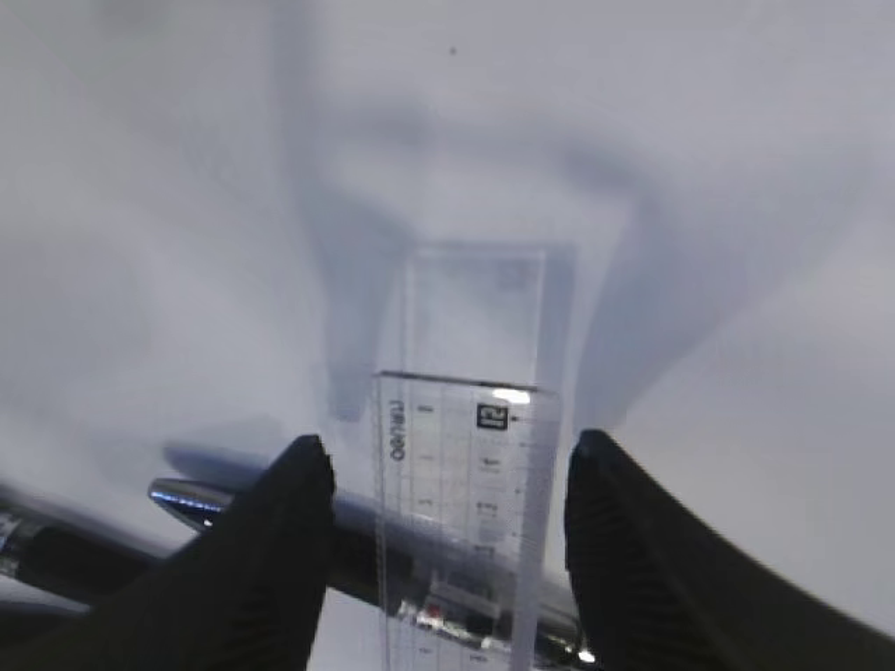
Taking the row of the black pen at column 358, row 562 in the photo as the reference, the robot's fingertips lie above it.
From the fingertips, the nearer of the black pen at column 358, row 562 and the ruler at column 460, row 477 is the ruler.
